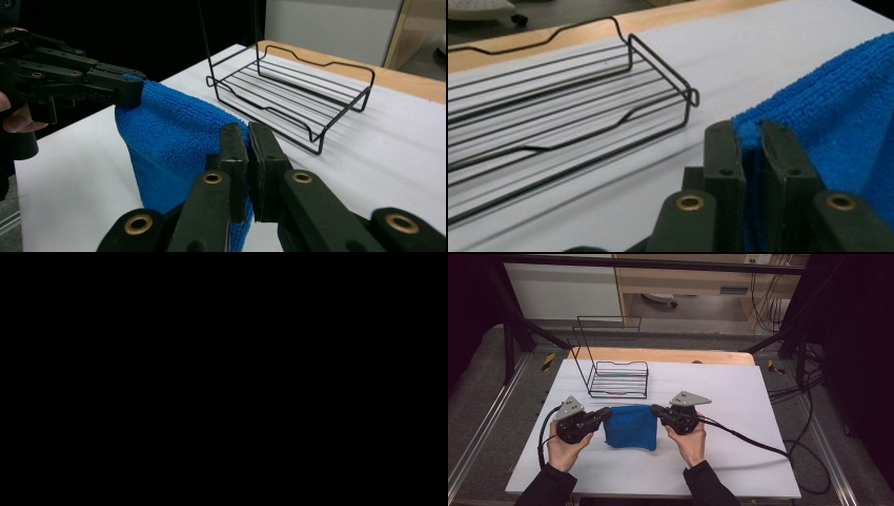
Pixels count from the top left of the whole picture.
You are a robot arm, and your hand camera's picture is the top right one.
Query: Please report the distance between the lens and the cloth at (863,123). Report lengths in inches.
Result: 4.8 inches.
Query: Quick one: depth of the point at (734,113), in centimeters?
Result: 33.7 centimeters.
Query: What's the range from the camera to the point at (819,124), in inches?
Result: 4.3 inches.
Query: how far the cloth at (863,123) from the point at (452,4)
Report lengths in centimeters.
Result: 187.6 centimeters.
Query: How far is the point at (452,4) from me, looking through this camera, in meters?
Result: 1.603 meters.
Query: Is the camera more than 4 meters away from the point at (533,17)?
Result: Nope.
